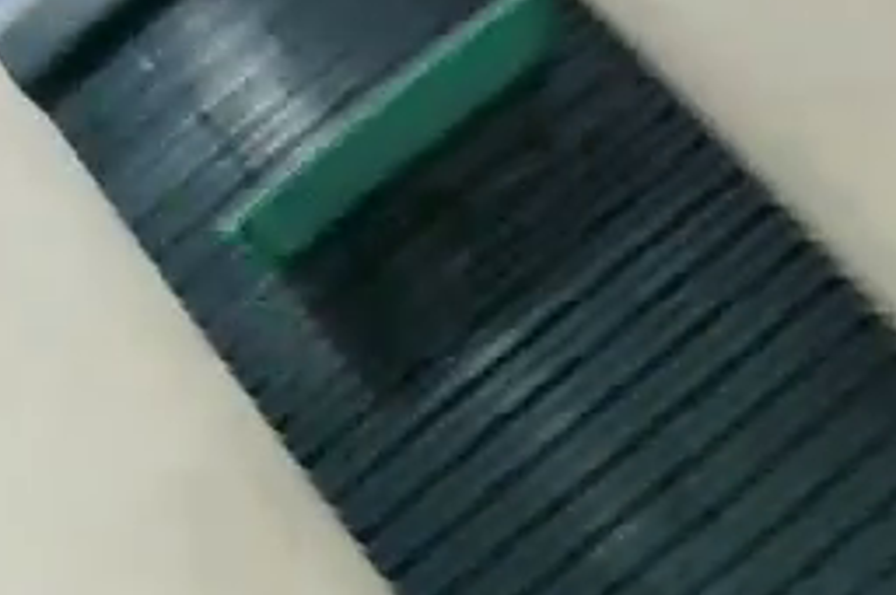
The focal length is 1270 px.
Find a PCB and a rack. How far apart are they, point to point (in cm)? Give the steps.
PCB: at (393, 113), depth: about 37.4 cm
Rack: at (736, 579), depth: about 37.4 cm
Offset across the image: about 17.5 cm
Depth offset = 37.4 - 37.4 = 0.0 cm
Total distance = sqrt(offset across the image^2 + depth offset^2) = sqrt(17.5^2 + 0.0^2) = 17.5 cm
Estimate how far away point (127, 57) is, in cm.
43.6
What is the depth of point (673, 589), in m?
0.38
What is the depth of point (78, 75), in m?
0.43
